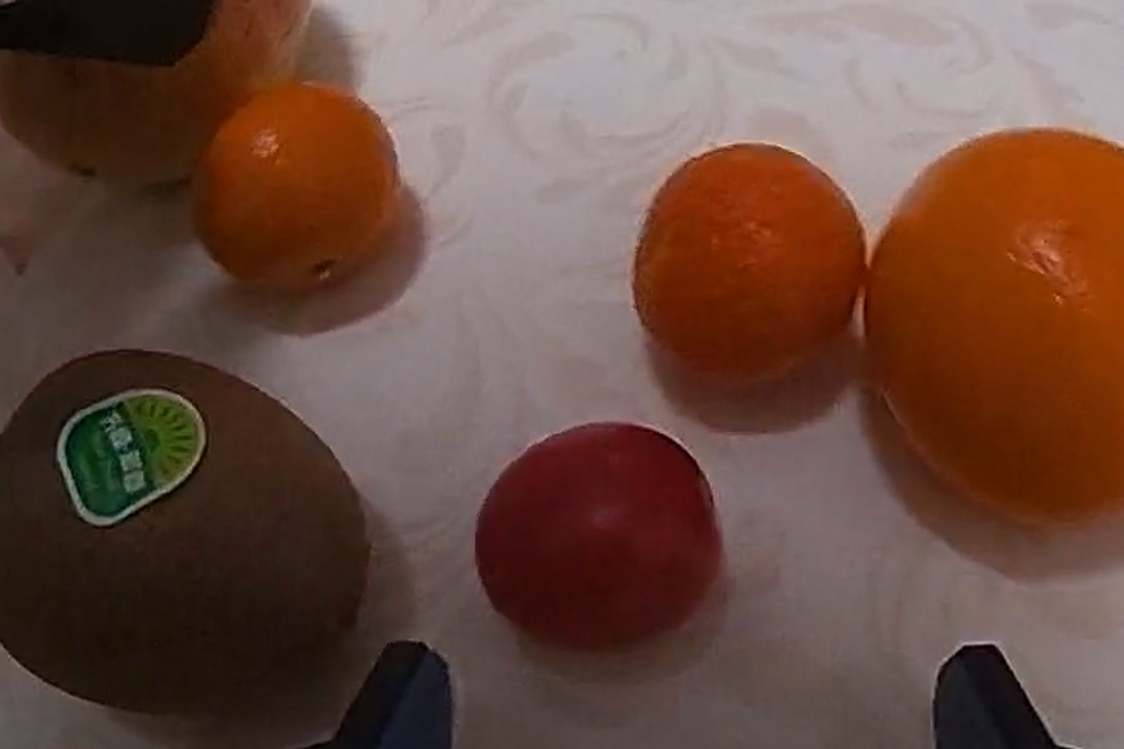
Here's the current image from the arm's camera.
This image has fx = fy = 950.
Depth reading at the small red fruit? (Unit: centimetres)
around 11.7cm

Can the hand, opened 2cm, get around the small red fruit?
nope

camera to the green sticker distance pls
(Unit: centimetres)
around 10.5cm

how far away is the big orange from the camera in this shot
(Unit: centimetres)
around 10.9cm

